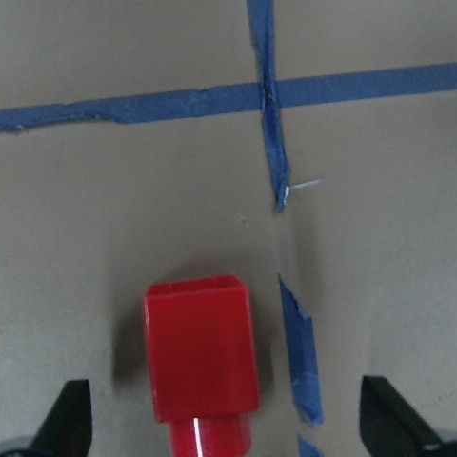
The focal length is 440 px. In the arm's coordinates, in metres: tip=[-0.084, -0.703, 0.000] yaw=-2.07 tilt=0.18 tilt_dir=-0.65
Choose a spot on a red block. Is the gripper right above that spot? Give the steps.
Red block: at (199, 352)
Where the gripper would land: (223, 387)
Gap right in the picture: about -0.009 m
Gap up in the picture: about 0.020 m
Picture right, in the arm's axes = (cos(yaw), sin(yaw)) = (cos(-2.07), sin(-2.07)) = (-0.479, -0.878)
Picture up, in the arm's axes = (-sin(yaw), cos(yaw)) = (0.878, -0.479)
Move = gap right * picture right + gap up * picture up = -0.009 * (-0.479, -0.878) + 0.020 * (0.878, -0.479) = (0.022, -0.002) m
Target = tip + move = (-0.084, -0.703) + (0.022, -0.002) = (-0.062, -0.705) m
Distance to move = sqrt(0.022^2 + (-0.002)^2) = 0.022 m
Lined up (within 0.02 m)? 0.022 >= 0.02, so no
